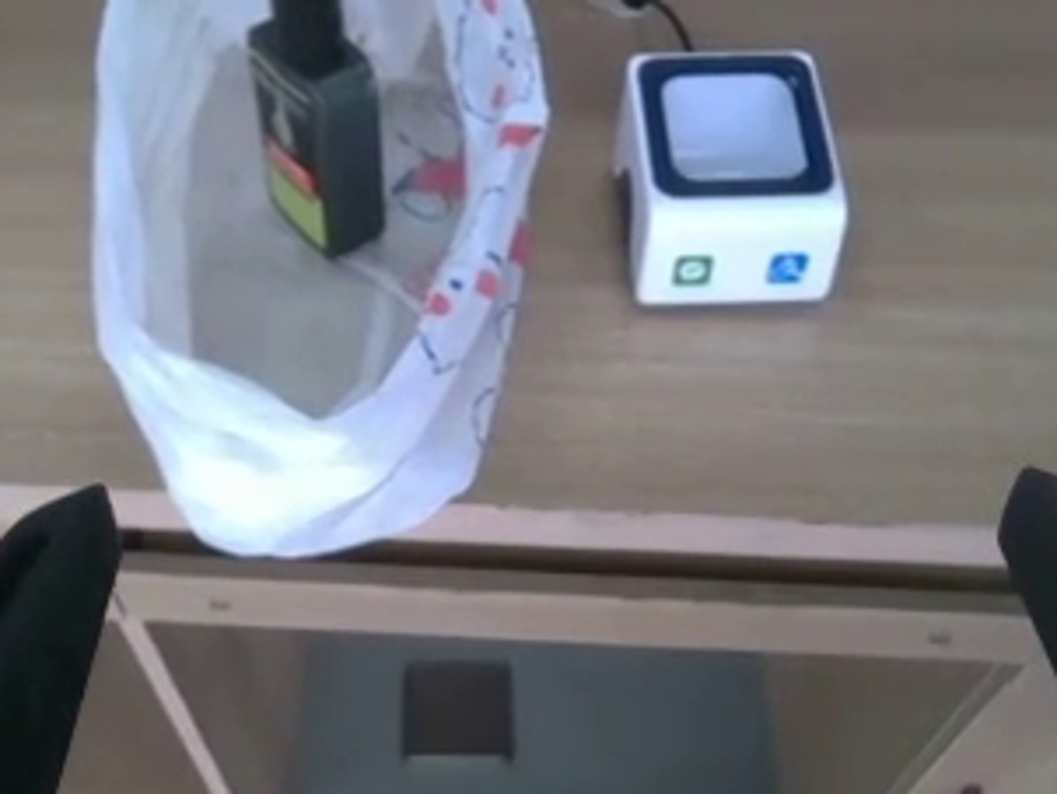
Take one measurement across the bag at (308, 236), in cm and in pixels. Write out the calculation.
Real size: about 17.6 cm
Opposite edges: (96, 236), (523, 236)
Apparent size = 523 - 96 = 427 px
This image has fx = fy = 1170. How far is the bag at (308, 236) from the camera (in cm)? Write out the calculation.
Distance from the camera = focal length * real size / apparent size = 1170 * 17.6 / 427 = 48.2 cm
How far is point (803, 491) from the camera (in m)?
0.498
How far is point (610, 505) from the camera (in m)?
0.492
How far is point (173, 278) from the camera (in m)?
0.494
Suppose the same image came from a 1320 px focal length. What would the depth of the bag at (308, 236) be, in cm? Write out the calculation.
Distance from the camera = focal length * real size / apparent size = 1320 * 17.6 / 427 = 54.4 cm
